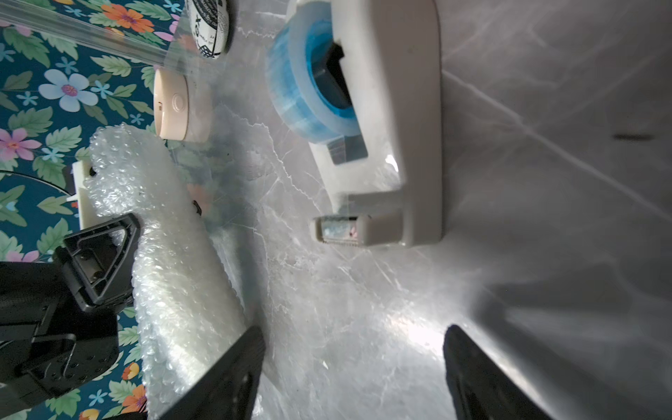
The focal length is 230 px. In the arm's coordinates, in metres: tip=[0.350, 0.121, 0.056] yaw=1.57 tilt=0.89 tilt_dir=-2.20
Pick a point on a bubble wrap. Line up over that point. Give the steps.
Bubble wrap: at (187, 303)
Where the gripper would land: (406, 306)
Error right in the image: about -0.174 m
Error up in the image: about -0.029 m
Image right, in the arm's axes = (cos(yaw), sin(yaw)) = (cos(1.57), sin(1.57)) = (0.001, 1.000)
Image up, in the arm's axes = (-sin(yaw), cos(yaw)) = (-1.000, 0.001)
Move = error right * image right + error up * image up = -0.174 * (0.001, 1.000) + (-0.029) * (-1.000, 0.001) = (0.029, -0.174) m
New position = tip + move = (0.350, 0.121) + (0.029, -0.174) = (0.379, -0.053) m
Length of the move = sqrt(0.029^2 + (-0.174)^2) = 0.176 m
Lined up already (within 0.02 m)? 0.176 >= 0.02, so no
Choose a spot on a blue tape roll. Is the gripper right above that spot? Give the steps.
Blue tape roll: at (323, 123)
Where the gripper would land: (406, 306)
Error right in the image: about -0.002 m
Error up in the image: about 0.079 m
Image right, in the arm's axes = (cos(yaw), sin(yaw)) = (cos(1.57), sin(1.57)) = (0.001, 1.000)
Image up, in the arm's axes = (-sin(yaw), cos(yaw)) = (-1.000, 0.001)
Move = error right * image right + error up * image up = -0.002 * (0.001, 1.000) + 0.079 * (-1.000, 0.001) = (-0.079, -0.002) m
New position = tip + move = (0.350, 0.121) + (-0.079, -0.002) = (0.271, 0.119) m
Length of the move = sqrt((-0.079)^2 + (-0.002)^2) = 0.079 m
Lined up (within 0.02 m)? 0.079 >= 0.02, so no
